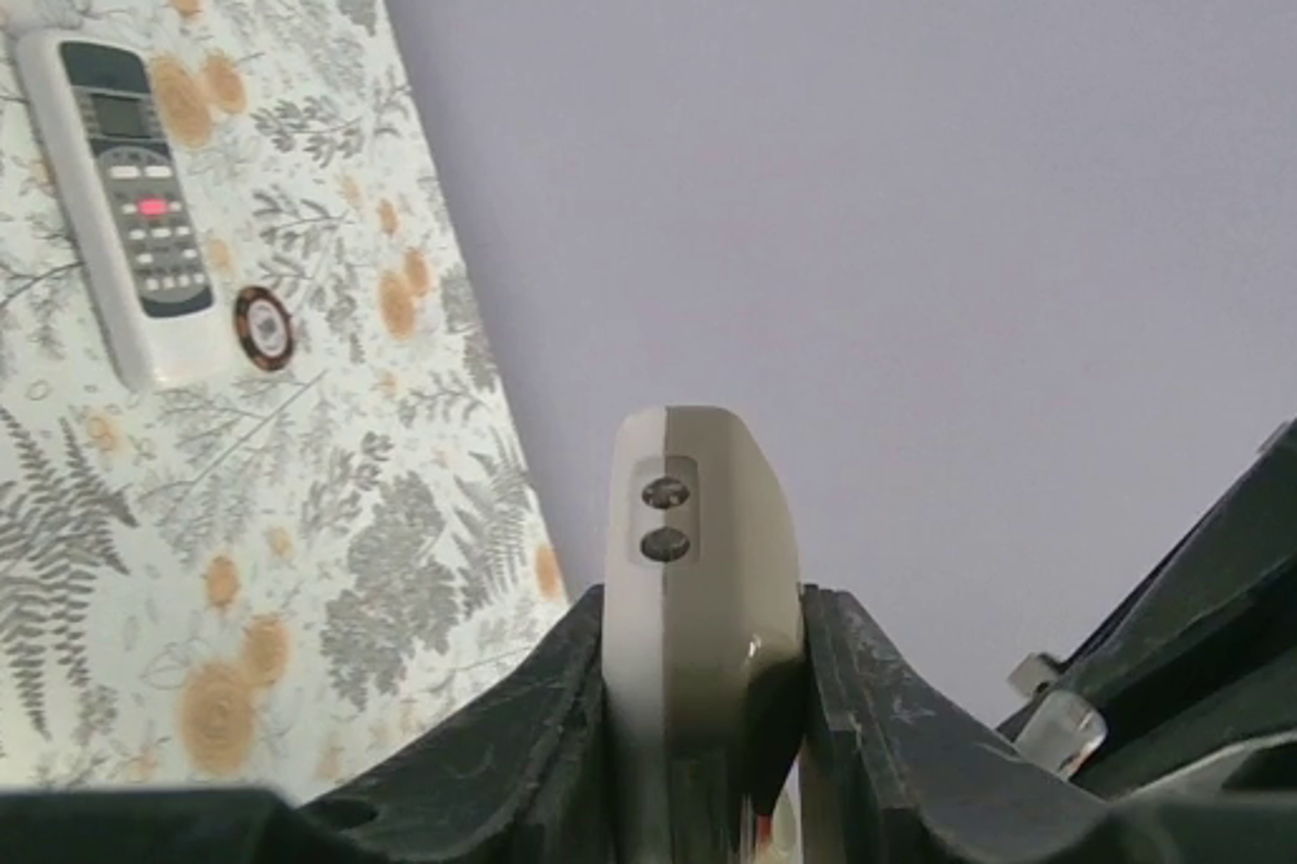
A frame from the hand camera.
<question>How long do you think the remote control at (89, 89) is, in mm?</question>
<answer>132 mm</answer>
<question>Estimate depth: the remote control at (89, 89). Answer in mm.</question>
<answer>395 mm</answer>
